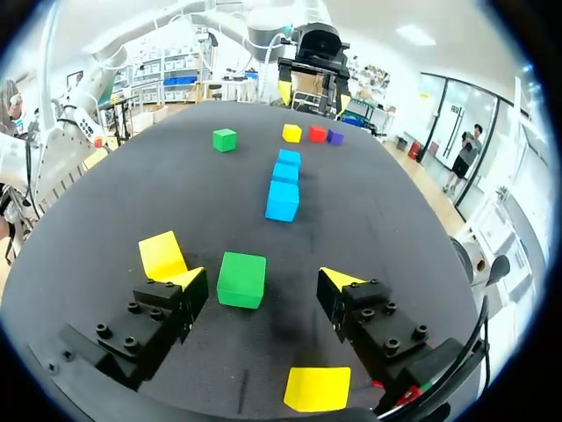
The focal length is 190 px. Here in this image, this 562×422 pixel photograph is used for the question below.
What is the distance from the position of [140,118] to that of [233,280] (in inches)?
126.48

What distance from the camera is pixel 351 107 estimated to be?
3.564 meters

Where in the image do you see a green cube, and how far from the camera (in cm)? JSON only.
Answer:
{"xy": [240, 281], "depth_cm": 10.6}

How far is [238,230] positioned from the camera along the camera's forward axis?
177 millimetres

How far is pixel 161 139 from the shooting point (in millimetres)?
318

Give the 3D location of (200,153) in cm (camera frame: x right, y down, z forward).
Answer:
(-11.3, -8.5, 28.6)

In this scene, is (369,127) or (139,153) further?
(369,127)

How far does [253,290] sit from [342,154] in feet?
1.188

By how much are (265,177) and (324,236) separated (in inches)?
4.61

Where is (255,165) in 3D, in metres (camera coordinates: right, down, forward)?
(-0.020, -0.059, 0.277)

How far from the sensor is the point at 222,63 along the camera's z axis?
3.318 metres

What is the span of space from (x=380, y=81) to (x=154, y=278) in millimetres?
5135

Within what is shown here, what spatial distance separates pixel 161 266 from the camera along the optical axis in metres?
0.104

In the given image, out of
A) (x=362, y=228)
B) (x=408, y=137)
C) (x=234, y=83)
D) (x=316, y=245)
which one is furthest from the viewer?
(x=408, y=137)

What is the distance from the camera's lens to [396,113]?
11.579 ft

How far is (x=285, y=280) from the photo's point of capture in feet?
0.471

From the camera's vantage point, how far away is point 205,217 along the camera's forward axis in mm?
182

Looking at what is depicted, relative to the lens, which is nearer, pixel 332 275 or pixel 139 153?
pixel 332 275
